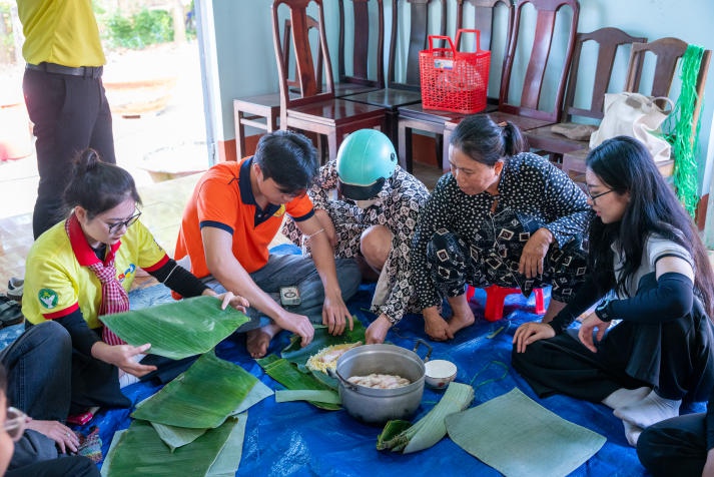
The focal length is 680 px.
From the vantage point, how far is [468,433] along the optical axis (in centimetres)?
181

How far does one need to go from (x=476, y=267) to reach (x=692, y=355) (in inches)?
29.2

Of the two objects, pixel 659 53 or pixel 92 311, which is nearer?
pixel 92 311

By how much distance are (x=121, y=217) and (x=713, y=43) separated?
252 centimetres

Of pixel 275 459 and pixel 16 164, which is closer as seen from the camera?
pixel 275 459

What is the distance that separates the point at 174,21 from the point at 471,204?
4053 mm

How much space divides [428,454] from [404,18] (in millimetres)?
3037

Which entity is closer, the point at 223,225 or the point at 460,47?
the point at 223,225

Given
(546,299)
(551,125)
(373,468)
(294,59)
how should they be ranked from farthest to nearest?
(294,59), (551,125), (546,299), (373,468)

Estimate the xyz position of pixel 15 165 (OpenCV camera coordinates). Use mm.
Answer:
(-2305, -490, 4578)

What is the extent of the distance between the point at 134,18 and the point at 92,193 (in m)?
4.08

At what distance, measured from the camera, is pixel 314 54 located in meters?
4.49

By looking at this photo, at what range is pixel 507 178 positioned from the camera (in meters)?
2.15

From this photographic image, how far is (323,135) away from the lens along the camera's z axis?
4.28 m

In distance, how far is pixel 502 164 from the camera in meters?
2.09

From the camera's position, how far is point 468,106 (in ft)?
11.2

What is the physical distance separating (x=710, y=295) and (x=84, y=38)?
7.88 feet

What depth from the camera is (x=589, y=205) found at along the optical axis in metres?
2.17

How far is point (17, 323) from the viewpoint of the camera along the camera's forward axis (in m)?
2.49

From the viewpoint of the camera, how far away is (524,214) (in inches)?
85.8

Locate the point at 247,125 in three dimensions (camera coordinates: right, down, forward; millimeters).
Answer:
(-700, -723, 4352)

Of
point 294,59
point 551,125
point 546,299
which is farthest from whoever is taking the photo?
point 294,59

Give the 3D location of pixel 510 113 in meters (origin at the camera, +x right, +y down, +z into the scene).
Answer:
(0.79, -0.65, 3.51)
